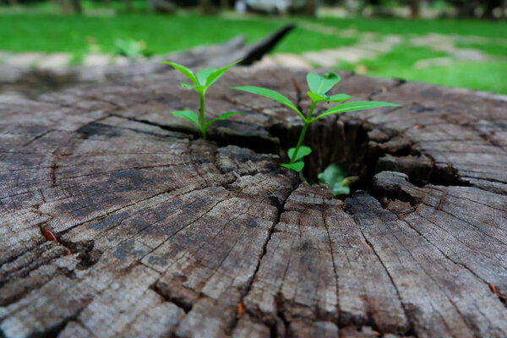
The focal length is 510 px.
Operator: What's the end-to-end length of the green leaf at column 354, row 107? In millimetres, please. Format: JSON
Robot: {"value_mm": 41}
Operator: Tell me how wide the plant stem at column 303, row 132 is. In millimetres, please. Format: JSON
Robot: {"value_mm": 2}
Operator: Tell me how far into the scene the plant stem at column 303, row 132 sits, measured from the camera. In millimetres, please. Format: JSON
Robot: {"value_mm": 245}
Operator: How far does the camera sit from the green leaf at column 354, row 107? In millimetres, please. Format: JSON
Robot: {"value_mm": 237}
Operator: Estimate the actual length of the plant sprout at column 309, row 118. In millimetres, please. Format: JSON
Robot: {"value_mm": 81}
